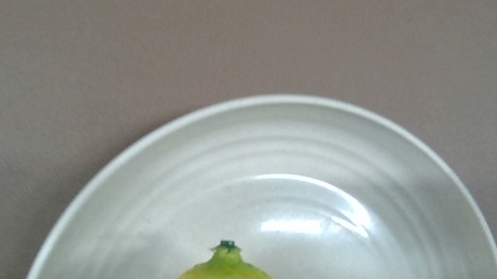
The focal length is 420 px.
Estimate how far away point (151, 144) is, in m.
0.142
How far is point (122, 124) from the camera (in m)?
0.166
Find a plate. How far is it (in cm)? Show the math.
Position in the image: (331, 197)
Opposite edges: (57, 224), (490, 234)
Size in pixels = sqrt((490 - 57)**2 + (234 - 224)**2) = 433 px
True size ~ 17.0 cm
Distance = focal length * true size / size in pixels = 420 * 17.0 / 433 = 16.5 cm
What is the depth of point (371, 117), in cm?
16.4
